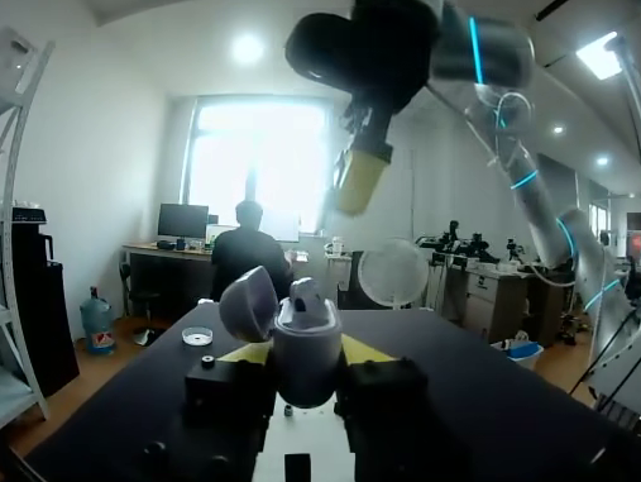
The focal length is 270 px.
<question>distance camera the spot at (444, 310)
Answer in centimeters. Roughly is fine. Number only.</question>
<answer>226</answer>
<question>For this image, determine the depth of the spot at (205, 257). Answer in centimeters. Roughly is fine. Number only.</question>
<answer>203</answer>
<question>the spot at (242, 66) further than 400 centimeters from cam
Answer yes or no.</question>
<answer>no</answer>
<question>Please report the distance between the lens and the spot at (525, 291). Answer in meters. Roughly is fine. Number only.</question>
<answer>1.54</answer>
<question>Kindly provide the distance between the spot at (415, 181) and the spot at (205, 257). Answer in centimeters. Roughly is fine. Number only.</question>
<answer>250</answer>
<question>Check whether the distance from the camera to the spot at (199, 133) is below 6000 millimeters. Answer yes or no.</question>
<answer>yes</answer>
